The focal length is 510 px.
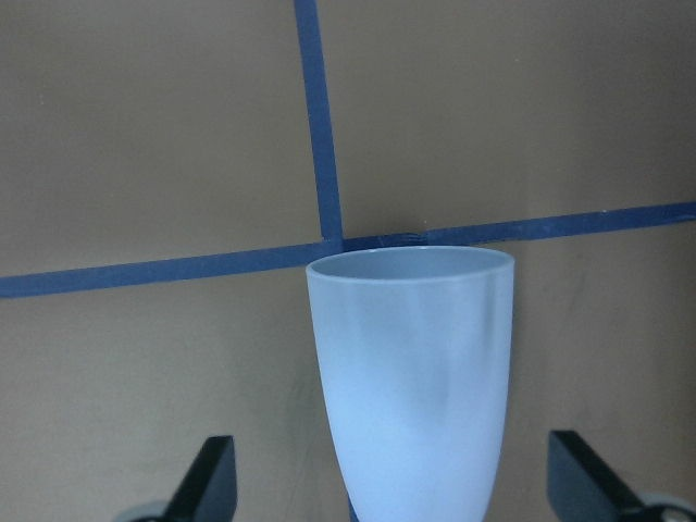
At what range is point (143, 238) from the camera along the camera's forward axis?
230 millimetres

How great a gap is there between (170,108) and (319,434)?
0.17 m

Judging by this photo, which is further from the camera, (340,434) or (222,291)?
(222,291)

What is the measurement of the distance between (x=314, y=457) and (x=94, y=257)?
0.14 metres

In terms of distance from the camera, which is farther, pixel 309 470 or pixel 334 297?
pixel 309 470

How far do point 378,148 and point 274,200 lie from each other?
0.05m

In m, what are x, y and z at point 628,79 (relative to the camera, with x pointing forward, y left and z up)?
(0.237, -0.131, 0.086)

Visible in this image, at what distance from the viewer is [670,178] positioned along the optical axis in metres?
0.24

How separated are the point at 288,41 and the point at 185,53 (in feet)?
0.15

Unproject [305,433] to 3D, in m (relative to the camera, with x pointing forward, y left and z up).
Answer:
(0.239, 0.021, -0.081)

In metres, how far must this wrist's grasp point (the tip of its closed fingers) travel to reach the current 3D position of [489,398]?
0.04

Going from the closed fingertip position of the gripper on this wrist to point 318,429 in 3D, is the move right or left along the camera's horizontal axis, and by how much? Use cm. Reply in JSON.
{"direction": "left", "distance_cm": 2.7}

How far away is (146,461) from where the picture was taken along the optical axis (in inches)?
9.28

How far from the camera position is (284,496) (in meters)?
0.24

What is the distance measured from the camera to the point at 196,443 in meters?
0.24

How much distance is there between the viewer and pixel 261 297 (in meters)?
0.23

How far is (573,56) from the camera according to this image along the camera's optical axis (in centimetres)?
23.5

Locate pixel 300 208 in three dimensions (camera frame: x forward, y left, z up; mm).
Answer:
(233, 22, 25)

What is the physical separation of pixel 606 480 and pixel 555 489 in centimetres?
2.9

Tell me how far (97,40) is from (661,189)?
270 mm

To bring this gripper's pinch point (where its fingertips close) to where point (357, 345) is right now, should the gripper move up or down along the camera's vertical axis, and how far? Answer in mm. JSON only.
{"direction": "up", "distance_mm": 30}

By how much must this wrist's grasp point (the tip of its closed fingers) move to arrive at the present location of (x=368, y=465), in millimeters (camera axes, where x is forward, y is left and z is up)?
(20, 6, -15)

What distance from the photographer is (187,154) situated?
22.9 cm

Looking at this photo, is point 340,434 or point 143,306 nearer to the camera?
point 340,434

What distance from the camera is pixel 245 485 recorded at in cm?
23.9
